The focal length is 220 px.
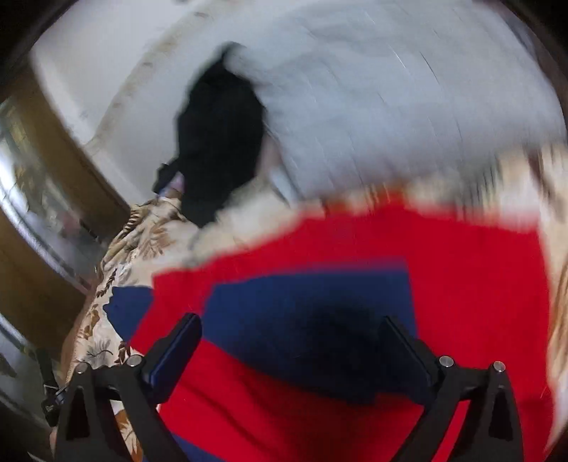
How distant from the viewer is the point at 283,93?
0.770ft

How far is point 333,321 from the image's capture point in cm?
18.1

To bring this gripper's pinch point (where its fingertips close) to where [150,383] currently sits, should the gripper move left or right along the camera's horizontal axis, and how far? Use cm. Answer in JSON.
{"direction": "left", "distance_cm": 4.9}

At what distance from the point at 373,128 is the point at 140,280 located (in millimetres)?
542

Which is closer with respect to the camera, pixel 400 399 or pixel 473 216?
pixel 400 399

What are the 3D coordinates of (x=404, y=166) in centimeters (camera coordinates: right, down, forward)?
(13.0, -9.2, 20.5)

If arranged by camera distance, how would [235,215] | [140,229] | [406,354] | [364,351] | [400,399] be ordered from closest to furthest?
[406,354], [400,399], [364,351], [235,215], [140,229]

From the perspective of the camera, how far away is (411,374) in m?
0.067

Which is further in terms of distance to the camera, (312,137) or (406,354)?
(312,137)

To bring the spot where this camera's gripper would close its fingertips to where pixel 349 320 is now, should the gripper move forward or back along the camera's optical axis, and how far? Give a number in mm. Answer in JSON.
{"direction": "forward", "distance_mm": 45}

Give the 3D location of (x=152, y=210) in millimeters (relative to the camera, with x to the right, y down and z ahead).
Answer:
(-419, -120, 572)

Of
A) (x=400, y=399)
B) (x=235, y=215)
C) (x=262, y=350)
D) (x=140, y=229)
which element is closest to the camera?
(x=400, y=399)

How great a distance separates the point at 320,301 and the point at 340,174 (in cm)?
14.0

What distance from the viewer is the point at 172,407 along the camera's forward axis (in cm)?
18.2

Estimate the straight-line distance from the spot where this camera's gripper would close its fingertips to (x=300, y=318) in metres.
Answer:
0.075

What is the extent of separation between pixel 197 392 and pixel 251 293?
0.134 metres

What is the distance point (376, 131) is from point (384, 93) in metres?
0.054

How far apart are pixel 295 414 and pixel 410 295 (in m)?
0.138

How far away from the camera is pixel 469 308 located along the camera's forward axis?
0.126 metres

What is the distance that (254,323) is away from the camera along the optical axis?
216 millimetres

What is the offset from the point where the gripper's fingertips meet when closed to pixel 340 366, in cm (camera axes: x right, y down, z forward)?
(4.1, 5.7, 2.4)

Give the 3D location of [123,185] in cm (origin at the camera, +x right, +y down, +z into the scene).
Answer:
(-98.5, -38.4, 99.0)

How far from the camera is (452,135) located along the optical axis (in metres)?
0.166

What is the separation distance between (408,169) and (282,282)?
0.191 meters

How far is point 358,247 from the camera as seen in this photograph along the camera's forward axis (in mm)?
219

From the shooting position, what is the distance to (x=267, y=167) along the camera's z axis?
0.430 meters
